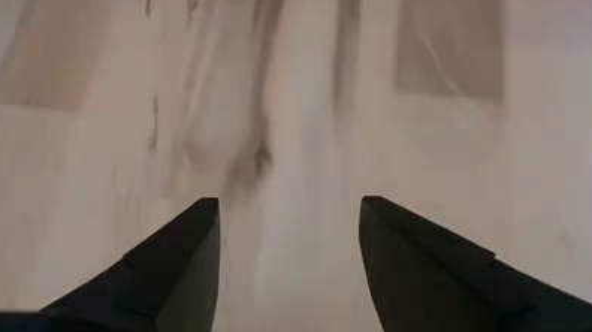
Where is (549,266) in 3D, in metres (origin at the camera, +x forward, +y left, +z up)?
(0.183, -0.088, -0.035)

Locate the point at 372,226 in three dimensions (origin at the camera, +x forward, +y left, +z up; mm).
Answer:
(98, -15, -12)

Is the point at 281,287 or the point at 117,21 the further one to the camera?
the point at 117,21

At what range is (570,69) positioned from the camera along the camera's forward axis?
0.206 m

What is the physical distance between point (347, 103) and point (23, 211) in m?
0.143

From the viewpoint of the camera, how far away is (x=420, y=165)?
19.5 centimetres

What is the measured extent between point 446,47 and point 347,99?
48 mm

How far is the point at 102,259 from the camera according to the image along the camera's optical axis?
184 millimetres

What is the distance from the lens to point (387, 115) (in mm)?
202

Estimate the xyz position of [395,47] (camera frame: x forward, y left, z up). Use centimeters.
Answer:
(21.1, -4.2, 5.1)

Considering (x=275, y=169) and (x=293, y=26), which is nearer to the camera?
(x=275, y=169)

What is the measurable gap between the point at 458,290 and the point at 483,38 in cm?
16.8

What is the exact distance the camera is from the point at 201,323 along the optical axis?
87 millimetres

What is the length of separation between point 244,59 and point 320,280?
0.099 meters

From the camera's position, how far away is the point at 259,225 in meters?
0.188

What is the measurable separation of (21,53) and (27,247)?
3.74 inches

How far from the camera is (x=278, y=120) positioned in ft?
0.661

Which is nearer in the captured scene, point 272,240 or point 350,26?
point 272,240

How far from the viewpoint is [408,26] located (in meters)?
0.214

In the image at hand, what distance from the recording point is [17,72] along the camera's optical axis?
212mm

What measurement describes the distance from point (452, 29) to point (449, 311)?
0.551 ft
